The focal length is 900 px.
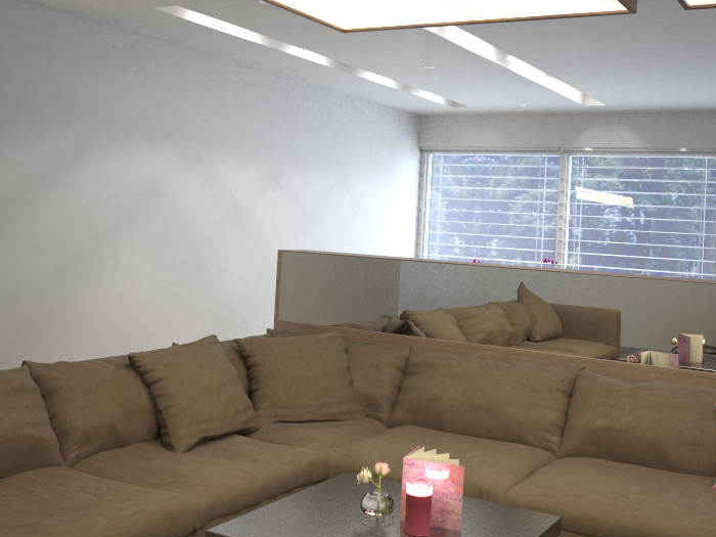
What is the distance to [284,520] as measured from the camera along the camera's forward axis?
90.6 inches

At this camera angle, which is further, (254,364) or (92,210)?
(92,210)

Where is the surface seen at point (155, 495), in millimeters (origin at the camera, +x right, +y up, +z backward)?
(-543, -607, -2500)

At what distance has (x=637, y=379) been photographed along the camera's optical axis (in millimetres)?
3400

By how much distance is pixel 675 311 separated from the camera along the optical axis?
131 inches

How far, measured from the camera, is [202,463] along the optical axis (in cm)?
282

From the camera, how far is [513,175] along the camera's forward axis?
416 inches

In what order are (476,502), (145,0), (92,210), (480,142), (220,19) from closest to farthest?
1. (476,502)
2. (145,0)
3. (220,19)
4. (92,210)
5. (480,142)

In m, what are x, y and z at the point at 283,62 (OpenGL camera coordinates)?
(-0.65, 1.79, -7.75)

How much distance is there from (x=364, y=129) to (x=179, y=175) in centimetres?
304

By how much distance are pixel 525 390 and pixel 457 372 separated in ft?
0.89

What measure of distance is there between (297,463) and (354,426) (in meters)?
0.49

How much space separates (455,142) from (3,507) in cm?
893

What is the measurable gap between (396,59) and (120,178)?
2.40 meters

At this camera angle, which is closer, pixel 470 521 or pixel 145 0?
pixel 470 521

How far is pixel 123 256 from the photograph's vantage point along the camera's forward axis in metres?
6.88

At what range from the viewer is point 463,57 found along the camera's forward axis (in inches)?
278

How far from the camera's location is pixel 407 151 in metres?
10.8

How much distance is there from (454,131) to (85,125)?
17.6 feet

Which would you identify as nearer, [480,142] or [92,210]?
[92,210]

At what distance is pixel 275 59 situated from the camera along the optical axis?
300 inches

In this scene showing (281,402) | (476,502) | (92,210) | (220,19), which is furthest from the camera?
(92,210)

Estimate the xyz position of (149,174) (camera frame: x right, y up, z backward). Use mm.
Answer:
(-1626, 737, -7047)
